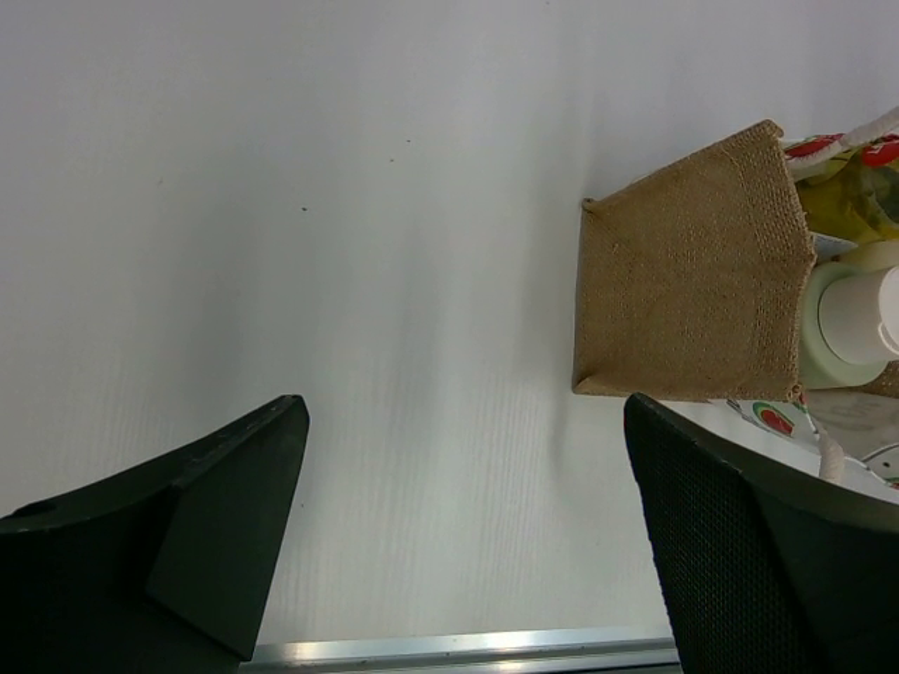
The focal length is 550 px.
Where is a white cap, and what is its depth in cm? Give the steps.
Location: (860, 305)
Edges: (858, 275), (858, 364)
Size in the image = 364 − 275 = 89 px
True size ≈ 4.6 cm
Distance = focal length × true size / size in the image = 550 × 4.6 / 89 = 28.4 cm
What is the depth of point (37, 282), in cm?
29.2
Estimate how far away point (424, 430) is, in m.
0.351
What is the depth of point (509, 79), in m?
0.384
